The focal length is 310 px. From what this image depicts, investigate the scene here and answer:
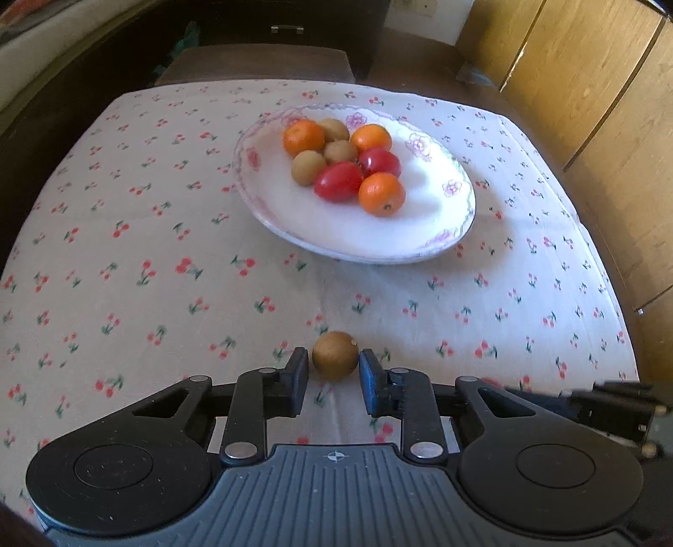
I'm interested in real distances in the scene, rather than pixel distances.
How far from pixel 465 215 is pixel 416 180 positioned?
67mm

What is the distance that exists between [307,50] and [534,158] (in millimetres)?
382

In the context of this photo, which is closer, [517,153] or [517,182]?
[517,182]

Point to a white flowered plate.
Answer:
[379,253]

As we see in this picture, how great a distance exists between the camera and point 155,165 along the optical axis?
228 mm

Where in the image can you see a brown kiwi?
[335, 356]

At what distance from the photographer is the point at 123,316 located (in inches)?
6.36

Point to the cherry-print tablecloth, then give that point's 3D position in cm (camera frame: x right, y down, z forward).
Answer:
(126,253), at (-14.4, -2.2, 18.2)

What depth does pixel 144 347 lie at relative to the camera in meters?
0.156

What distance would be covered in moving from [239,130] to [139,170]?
10.5cm

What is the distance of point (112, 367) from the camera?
0.476 feet

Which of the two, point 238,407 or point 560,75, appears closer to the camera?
point 238,407

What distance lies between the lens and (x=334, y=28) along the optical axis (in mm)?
690

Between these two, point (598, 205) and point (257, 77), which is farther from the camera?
point (598, 205)

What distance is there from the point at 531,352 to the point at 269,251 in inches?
8.13

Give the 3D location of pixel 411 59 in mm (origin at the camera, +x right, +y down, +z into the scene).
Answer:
(325, -966, 1072)

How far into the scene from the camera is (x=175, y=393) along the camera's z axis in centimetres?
8.5

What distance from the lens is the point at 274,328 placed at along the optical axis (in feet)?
0.592

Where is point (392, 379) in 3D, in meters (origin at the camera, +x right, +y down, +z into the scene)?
(0.021, 0.035, 0.110)

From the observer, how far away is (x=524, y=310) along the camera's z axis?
0.219 metres
